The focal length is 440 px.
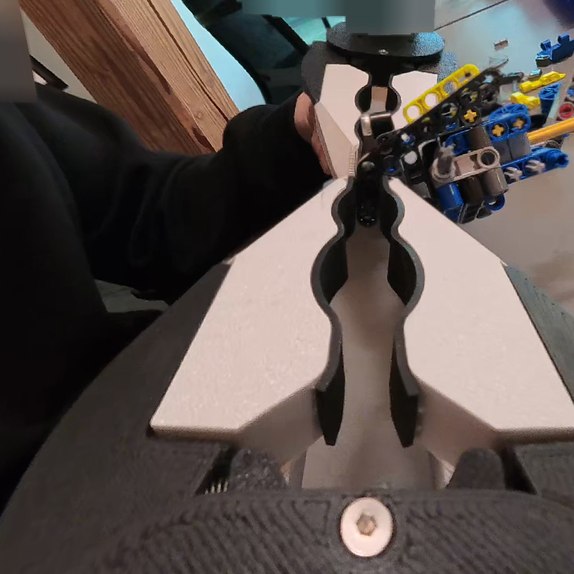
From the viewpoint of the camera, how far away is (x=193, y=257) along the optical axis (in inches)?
16.59

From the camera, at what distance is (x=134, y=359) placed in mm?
82

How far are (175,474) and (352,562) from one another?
0.026m

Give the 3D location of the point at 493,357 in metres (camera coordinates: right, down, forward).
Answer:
(0.035, 0.012, 0.072)

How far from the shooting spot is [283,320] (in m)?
0.084

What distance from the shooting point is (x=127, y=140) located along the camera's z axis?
44.4cm

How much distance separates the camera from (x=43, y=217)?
34.6 centimetres

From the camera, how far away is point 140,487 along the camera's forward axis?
0.216 ft

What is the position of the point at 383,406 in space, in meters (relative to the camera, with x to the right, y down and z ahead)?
(0.046, 0.053, 0.208)

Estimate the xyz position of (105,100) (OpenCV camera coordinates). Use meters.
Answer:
(-0.347, -0.375, 0.900)

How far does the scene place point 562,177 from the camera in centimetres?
24.3

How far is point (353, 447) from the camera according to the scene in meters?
0.203

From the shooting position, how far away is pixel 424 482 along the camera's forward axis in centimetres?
17.5
